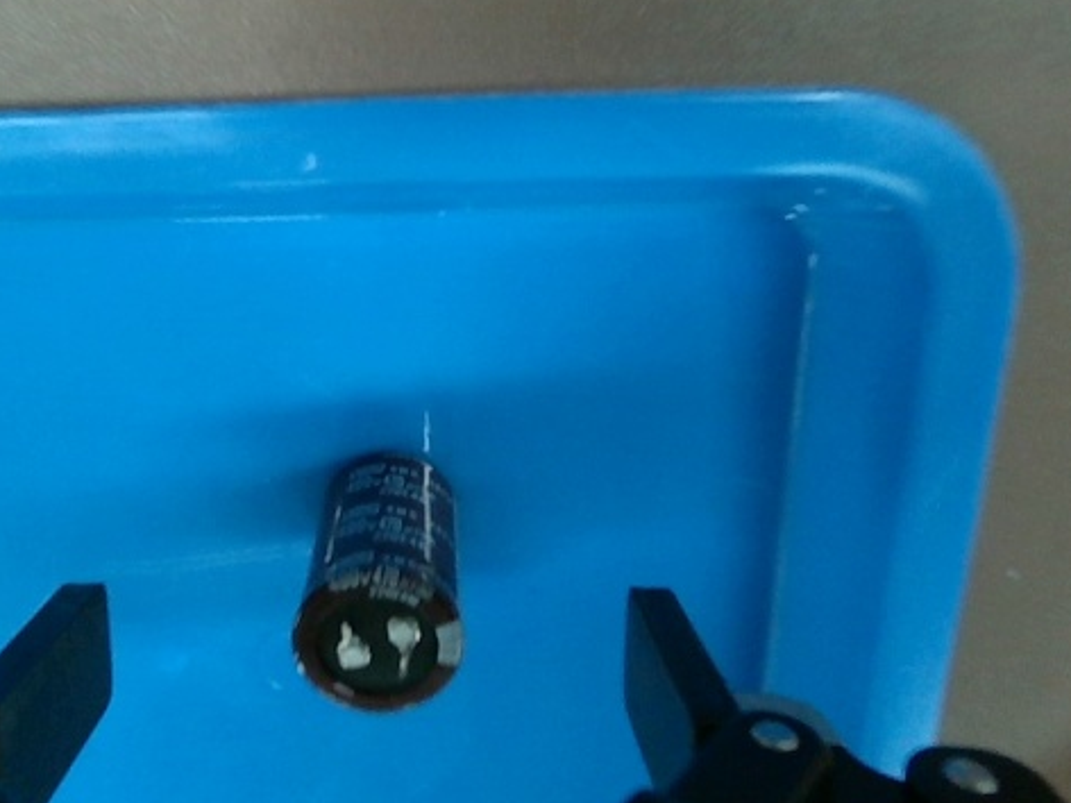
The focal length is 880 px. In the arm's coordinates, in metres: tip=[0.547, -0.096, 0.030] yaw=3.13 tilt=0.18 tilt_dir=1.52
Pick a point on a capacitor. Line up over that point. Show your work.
Capacitor: pixel (384, 550)
Going straight down, the gripper lands at: (367, 637)
Offset right in the image: about 0.004 m
Offset up in the image: about 0.019 m
Image right, in the arm's axes = (cos(yaw), sin(yaw)) = (cos(3.13), sin(3.13)) = (-1.000, 0.012)
Image up, in the arm's axes = (-sin(yaw), cos(yaw)) = (-0.012, -1.000)
Move = offset right * image right + offset up * image up = 0.004 * (-1.000, 0.012) + 0.019 * (-0.012, -1.000) = (-0.004, -0.019) m
Goal = tip + move = (0.547, -0.096) + (-0.004, -0.019) = (0.543, -0.115) m
Distance to move = sqrt((-0.004)^2 + (-0.019)^2) = 0.019 m
Lined up before moving (within 0.02 m)? 0.019 < 0.02, so yes
